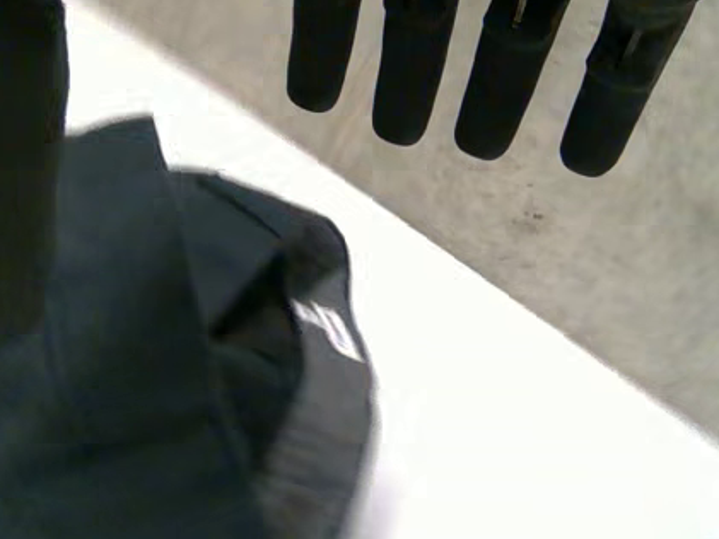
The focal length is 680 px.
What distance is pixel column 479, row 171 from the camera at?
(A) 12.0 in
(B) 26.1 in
B
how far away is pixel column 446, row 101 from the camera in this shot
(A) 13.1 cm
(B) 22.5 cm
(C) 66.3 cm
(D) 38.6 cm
C
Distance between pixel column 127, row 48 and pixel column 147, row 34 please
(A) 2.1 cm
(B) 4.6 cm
B
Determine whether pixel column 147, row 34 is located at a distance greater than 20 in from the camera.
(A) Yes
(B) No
A
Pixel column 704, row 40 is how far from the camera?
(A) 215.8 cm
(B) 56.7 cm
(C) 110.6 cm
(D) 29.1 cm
B
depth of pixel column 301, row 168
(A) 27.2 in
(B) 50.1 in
A
